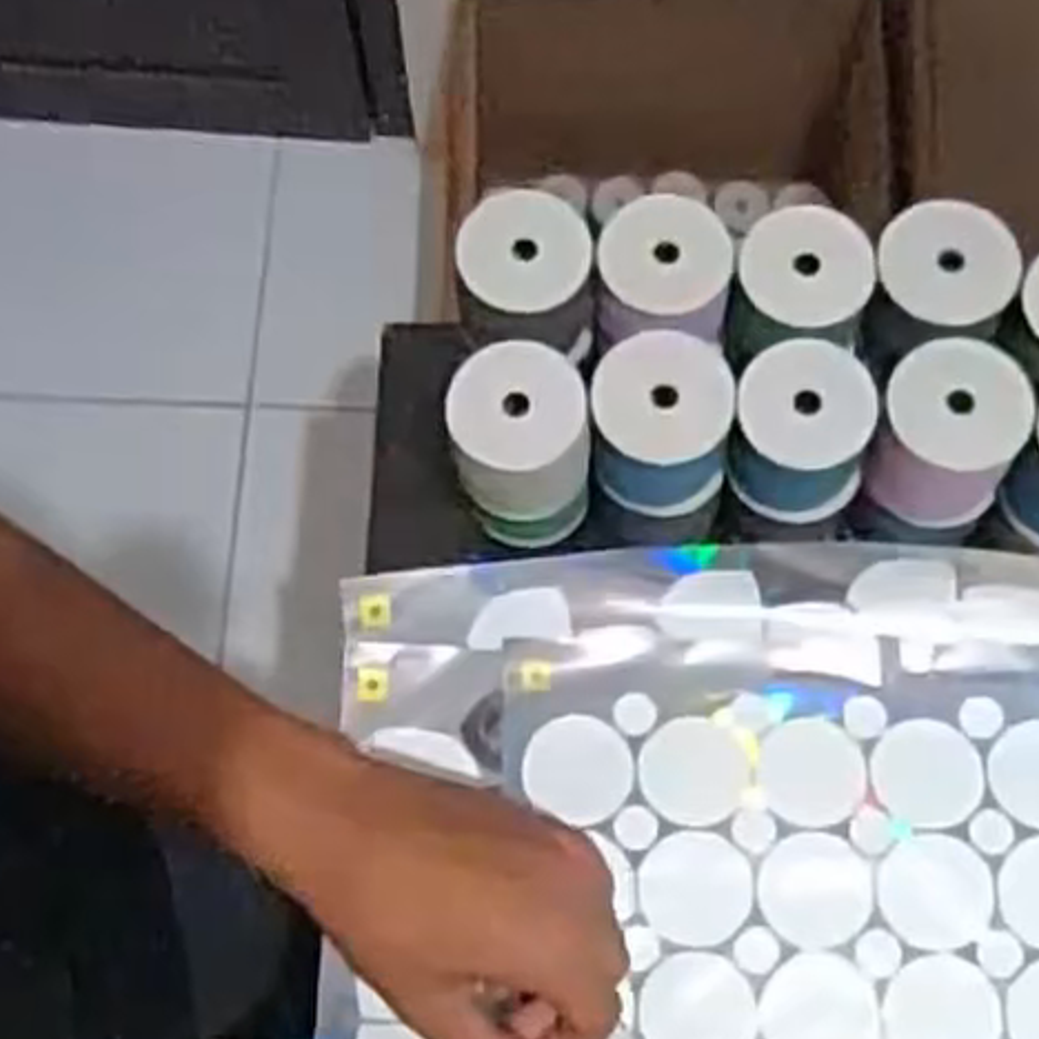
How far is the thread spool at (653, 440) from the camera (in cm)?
61.9
